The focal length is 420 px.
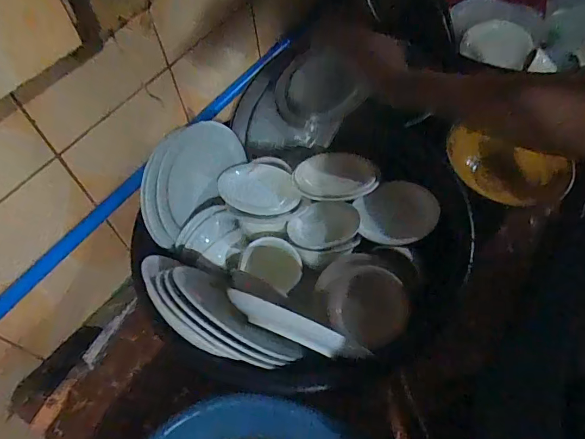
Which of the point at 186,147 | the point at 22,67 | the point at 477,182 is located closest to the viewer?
the point at 22,67

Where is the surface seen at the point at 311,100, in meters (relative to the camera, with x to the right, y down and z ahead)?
(0.032, -0.198, 0.699)

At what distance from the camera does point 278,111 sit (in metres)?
0.724

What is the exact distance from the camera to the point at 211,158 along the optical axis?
0.693 m

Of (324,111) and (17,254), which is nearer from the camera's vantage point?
(17,254)

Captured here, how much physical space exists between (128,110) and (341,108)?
13.11 inches

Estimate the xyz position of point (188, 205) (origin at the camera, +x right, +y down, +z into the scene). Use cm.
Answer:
(-16.8, -2.2, 68.6)

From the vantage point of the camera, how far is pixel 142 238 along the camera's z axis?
2.032 ft

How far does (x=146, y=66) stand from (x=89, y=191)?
0.189 metres

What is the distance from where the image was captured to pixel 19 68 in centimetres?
36.6

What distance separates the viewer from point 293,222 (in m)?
0.654

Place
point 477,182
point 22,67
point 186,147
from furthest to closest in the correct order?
1. point 477,182
2. point 186,147
3. point 22,67

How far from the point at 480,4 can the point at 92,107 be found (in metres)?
0.793

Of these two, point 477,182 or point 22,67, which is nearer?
point 22,67

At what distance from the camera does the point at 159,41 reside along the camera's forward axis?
22.78 inches

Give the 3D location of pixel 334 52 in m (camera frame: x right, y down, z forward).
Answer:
(0.064, -0.251, 0.629)

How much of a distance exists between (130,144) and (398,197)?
41.1 centimetres

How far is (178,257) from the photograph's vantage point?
2.074 feet

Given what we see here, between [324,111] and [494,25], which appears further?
[494,25]

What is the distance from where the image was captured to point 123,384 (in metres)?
0.623

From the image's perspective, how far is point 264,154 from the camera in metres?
0.789

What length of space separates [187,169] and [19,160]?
0.748 ft

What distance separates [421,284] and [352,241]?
0.382ft
